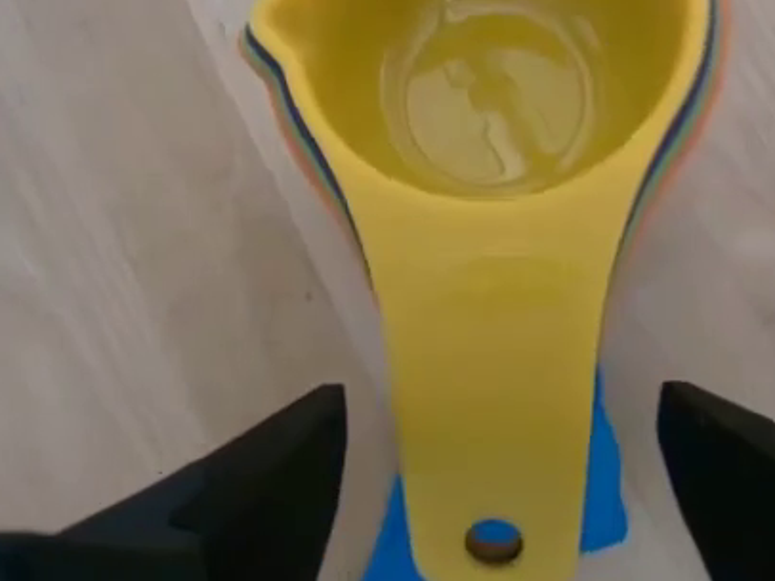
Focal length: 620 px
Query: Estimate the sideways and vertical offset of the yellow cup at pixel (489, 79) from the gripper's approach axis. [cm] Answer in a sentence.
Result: The in-plane displacement from the gripper axis to the yellow cup at pixel (489, 79) amounts to 0.1 cm to the left and 5.4 cm up.
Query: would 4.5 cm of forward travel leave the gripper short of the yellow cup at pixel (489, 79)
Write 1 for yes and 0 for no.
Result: 0
